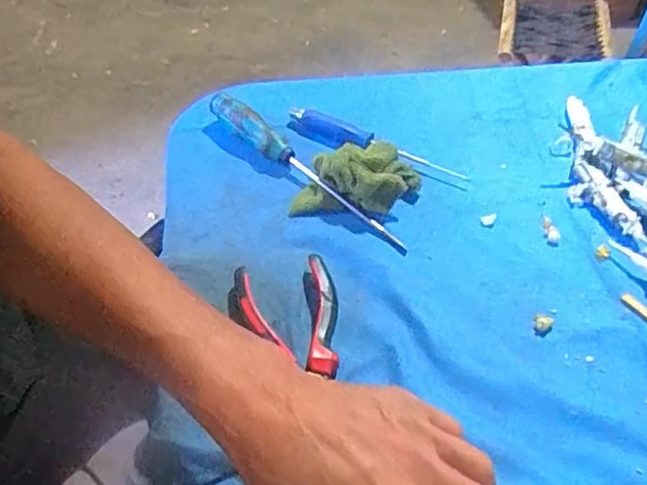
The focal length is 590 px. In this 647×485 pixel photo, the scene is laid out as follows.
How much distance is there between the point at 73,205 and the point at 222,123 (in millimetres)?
259

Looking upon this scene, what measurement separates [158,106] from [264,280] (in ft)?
4.472

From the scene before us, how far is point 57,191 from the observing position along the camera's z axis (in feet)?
1.166

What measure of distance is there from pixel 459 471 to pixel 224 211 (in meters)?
0.310

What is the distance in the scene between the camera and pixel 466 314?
462 mm

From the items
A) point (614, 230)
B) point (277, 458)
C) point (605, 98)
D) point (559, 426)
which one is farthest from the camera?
point (605, 98)

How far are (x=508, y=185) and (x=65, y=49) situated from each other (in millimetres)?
1717

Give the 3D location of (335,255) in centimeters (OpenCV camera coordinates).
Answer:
(1.0, 1.1, 49.4)

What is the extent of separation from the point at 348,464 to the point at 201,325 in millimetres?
110

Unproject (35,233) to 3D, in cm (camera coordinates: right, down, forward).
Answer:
(-16.4, -0.5, 33.6)

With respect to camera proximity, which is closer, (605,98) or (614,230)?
(614,230)

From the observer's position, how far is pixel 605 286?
0.481 metres

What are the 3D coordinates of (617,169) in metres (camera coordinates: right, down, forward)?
(0.276, -0.069, 0.556)

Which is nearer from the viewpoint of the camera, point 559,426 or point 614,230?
point 559,426

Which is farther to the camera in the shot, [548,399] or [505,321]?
[505,321]

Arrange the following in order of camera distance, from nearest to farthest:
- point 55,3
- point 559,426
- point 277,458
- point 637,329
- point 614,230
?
point 277,458 < point 559,426 < point 637,329 < point 614,230 < point 55,3

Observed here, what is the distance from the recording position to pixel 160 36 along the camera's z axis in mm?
1925

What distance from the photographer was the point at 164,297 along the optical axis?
33.3 centimetres

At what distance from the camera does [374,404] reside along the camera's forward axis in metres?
0.309

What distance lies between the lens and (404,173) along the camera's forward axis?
539 millimetres

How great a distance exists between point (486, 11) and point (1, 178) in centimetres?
207.0

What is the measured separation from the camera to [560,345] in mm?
445

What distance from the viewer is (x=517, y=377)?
1.395 feet
